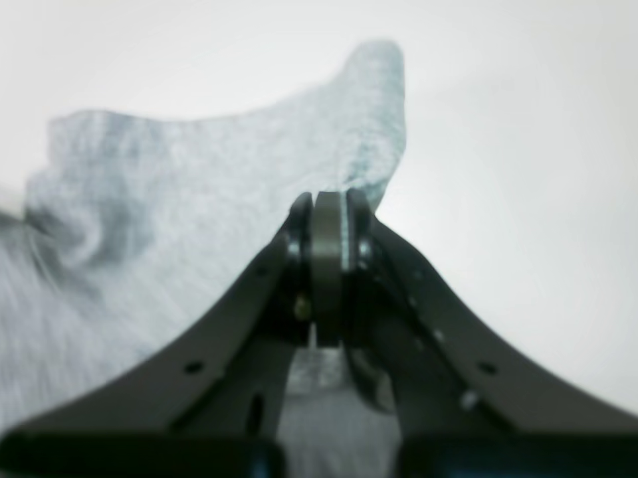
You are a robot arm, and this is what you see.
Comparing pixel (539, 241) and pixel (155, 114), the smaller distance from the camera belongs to pixel (539, 241).
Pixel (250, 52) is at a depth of 177 mm.
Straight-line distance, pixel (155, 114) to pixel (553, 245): 192 mm.
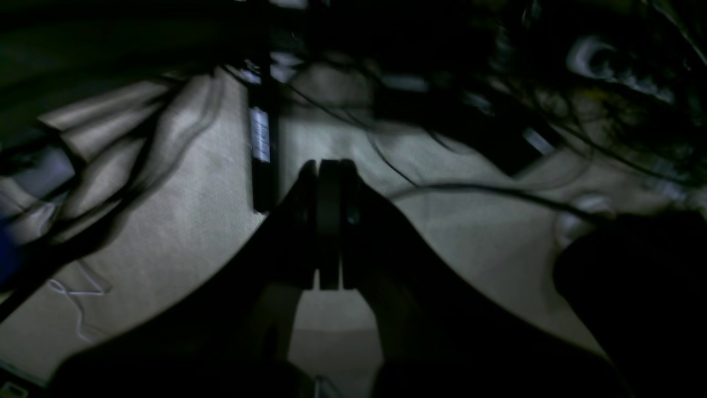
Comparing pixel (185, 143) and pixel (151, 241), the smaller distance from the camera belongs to pixel (185, 143).
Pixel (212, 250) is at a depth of 778 mm.
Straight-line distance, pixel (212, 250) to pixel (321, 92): 494 mm.
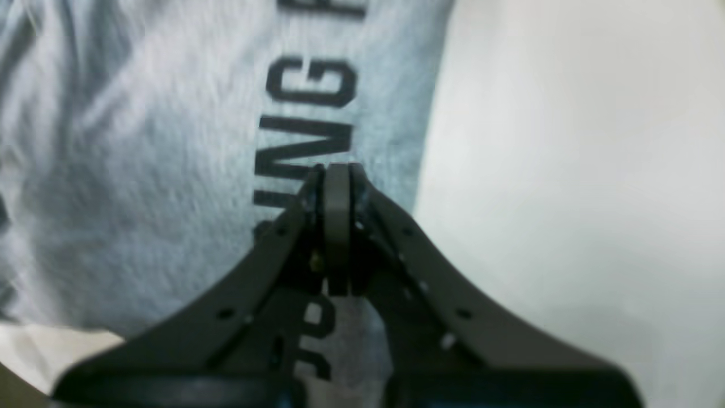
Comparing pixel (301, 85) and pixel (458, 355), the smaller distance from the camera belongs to pixel (458, 355).
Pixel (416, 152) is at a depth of 141 mm.
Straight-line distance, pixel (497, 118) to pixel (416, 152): 40 mm.
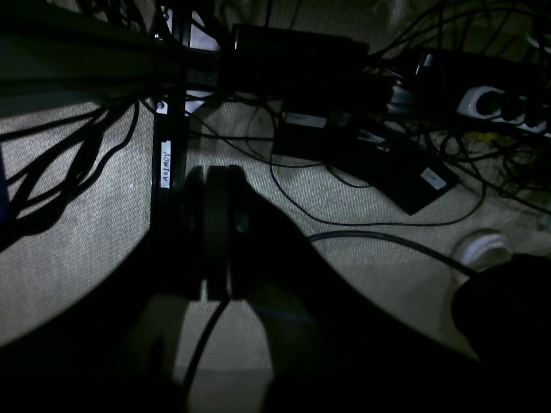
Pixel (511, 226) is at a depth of 762 mm.
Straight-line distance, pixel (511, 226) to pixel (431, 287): 220 mm.
